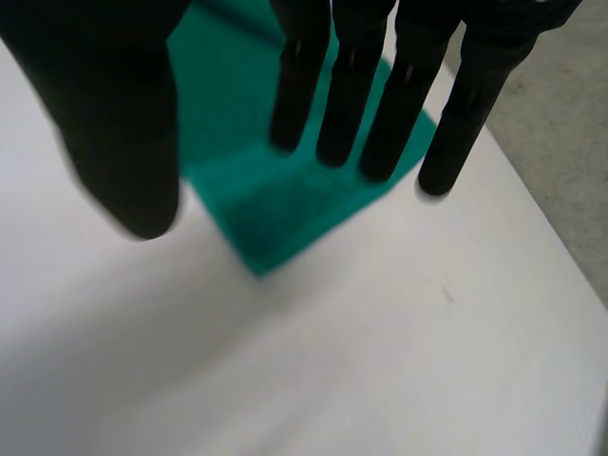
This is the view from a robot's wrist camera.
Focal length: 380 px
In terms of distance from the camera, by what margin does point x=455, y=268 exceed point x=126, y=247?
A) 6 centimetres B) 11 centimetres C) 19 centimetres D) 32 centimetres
C)
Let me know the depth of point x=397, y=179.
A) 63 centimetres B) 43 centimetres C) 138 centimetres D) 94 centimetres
B)
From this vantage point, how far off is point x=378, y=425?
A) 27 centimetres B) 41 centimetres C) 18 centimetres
A)
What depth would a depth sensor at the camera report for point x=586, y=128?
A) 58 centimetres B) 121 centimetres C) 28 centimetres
A)
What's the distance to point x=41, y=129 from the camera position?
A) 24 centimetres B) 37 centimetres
A)
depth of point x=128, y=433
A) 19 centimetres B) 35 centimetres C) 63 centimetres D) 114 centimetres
A)
